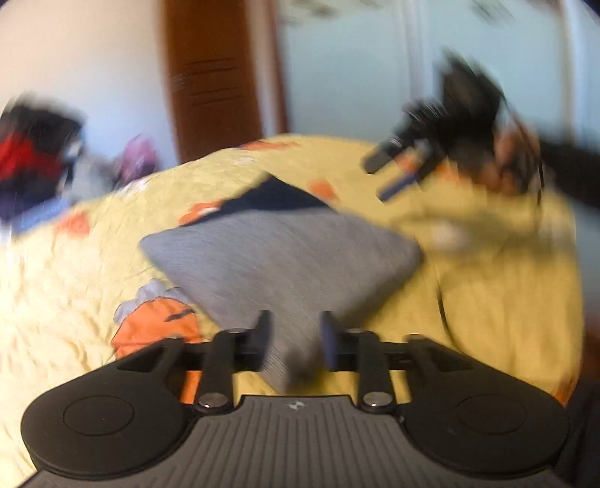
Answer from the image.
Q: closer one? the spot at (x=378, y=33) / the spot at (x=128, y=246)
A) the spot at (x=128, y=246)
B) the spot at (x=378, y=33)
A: A
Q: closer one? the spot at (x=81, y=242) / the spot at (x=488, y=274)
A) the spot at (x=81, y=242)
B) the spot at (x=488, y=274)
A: B
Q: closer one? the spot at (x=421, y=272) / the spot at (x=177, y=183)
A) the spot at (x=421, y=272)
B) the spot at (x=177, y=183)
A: A
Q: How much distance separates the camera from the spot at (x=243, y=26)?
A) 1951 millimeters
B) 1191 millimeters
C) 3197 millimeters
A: A
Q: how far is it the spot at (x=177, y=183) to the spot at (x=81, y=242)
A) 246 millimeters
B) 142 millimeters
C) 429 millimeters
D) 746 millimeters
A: A
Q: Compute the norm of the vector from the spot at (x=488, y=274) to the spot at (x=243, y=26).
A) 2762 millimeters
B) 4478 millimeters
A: A
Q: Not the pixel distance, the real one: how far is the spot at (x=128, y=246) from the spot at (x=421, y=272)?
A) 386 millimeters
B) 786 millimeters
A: A
